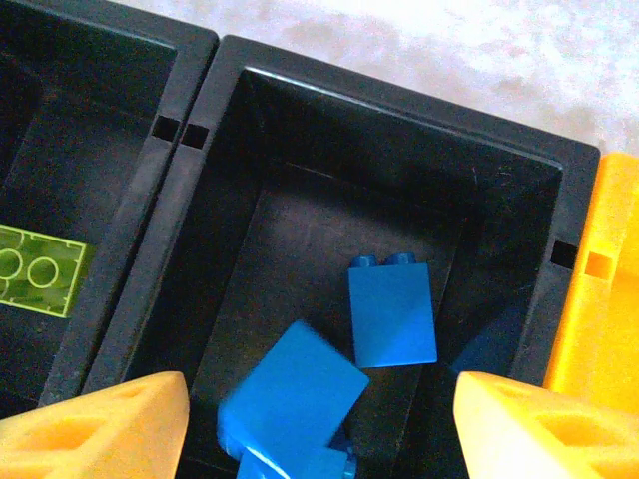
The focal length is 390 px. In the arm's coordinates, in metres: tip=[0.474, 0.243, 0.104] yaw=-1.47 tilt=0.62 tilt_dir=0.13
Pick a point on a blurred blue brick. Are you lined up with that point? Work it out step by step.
Blurred blue brick: at (290, 394)
Where the gripper would land if lowered vertically: (324, 370)
Error right in the picture ≈ -0.011 m
Error up in the picture ≈ -0.007 m
Picture right, in the arm's axes = (cos(yaw), sin(yaw)) = (cos(-1.47), sin(-1.47)) = (0.101, -0.995)
Picture up, in the arm's axes = (-sin(yaw), cos(yaw)) = (0.995, 0.101)
Move = error right × picture right + error up × picture up = -0.011 × (0.101, -0.995) + (-0.007) × (0.995, 0.101) = (-0.008, 0.010) m
Goal = tip + move = (0.474, 0.243) + (-0.008, 0.010) = (0.466, 0.253) m
Length of the move = √((-0.008)² + 0.010²) = 0.013 m
Lined up (within 0.02 m)? 0.013 < 0.02, so yes
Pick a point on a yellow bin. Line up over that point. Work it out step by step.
Yellow bin: at (604, 299)
Where the gripper would land if lowered vertically: (324, 370)
Error right in the picture ≈ 0.080 m
Error up in the picture ≈ 0.021 m
Picture right, in the arm's axes = (cos(yaw), sin(yaw)) = (cos(-1.47), sin(-1.47)) = (0.101, -0.995)
Picture up, in the arm's axes = (-sin(yaw), cos(yaw)) = (0.995, 0.101)
Move = error right × picture right + error up × picture up = 0.080 × (0.101, -0.995) + 0.021 × (0.995, 0.101) = (0.029, -0.077) m
Goal = tip + move = (0.474, 0.243) + (0.029, -0.077) = (0.503, 0.166) m
Length of the move = √(0.029² + (-0.077)²) = 0.082 m
Lined up before moving (within 0.02 m)? 0.082 ≥ 0.02, so no
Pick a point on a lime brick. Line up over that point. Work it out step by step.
Lime brick: at (35, 269)
Where the gripper would land if lowered vertically: (324, 370)
Error right in the picture ≈ -0.122 m
Error up in the picture ≈ 0.036 m
Picture right, in the arm's axes = (cos(yaw), sin(yaw)) = (cos(-1.47), sin(-1.47)) = (0.101, -0.995)
Picture up, in the arm's axes = (-sin(yaw), cos(yaw)) = (0.995, 0.101)
Move = error right × picture right + error up × picture up = -0.122 × (0.101, -0.995) + 0.036 × (0.995, 0.101) = (0.023, 0.125) m
Goal = tip + move = (0.474, 0.243) + (0.023, 0.125) = (0.497, 0.368) m
Length of the move = √(0.023² + 0.125²) = 0.127 m
Lined up before moving (within 0.02 m)? 0.127 ≥ 0.02, so no
